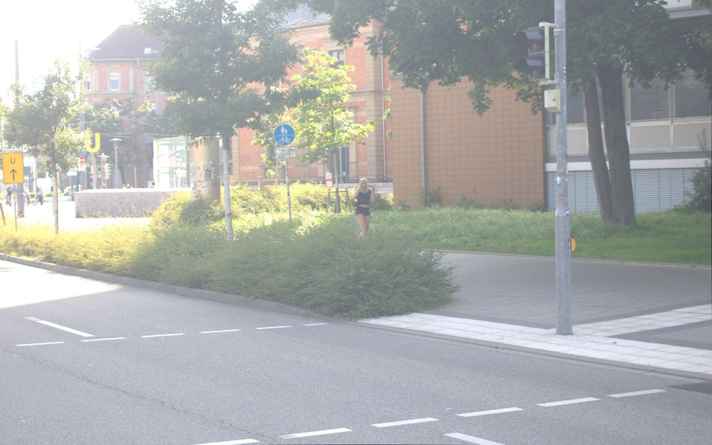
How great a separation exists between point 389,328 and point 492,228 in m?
13.8

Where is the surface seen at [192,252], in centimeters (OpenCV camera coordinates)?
(-270, 57, 2131)

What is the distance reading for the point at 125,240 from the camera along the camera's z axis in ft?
79.5

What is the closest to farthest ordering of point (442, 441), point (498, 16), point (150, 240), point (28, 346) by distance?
point (442, 441) → point (28, 346) → point (150, 240) → point (498, 16)

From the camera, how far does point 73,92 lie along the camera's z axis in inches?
1170

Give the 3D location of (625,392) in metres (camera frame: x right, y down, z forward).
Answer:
(2.13, 1.36, 9.93)

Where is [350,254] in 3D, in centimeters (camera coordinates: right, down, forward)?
(-4, 47, 1643)

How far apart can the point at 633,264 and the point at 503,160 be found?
20.5 metres

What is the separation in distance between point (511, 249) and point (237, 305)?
25.8 ft

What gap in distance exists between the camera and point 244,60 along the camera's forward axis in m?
20.0

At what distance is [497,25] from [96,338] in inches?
554

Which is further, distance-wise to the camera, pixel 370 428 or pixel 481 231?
pixel 481 231

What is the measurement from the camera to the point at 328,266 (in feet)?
55.4

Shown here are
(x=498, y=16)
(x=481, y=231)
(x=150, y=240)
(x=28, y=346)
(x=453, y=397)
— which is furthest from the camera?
(x=481, y=231)

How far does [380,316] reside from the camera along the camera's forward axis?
15469 millimetres

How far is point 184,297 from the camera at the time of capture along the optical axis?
19605mm

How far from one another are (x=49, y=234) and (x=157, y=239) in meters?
9.79

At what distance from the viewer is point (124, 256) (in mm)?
23730

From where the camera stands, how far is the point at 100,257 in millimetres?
24649

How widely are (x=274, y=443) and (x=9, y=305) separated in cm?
1130

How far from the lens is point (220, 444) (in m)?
7.99

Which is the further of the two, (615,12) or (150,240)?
(150,240)

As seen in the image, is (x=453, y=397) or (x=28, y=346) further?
(x=28, y=346)
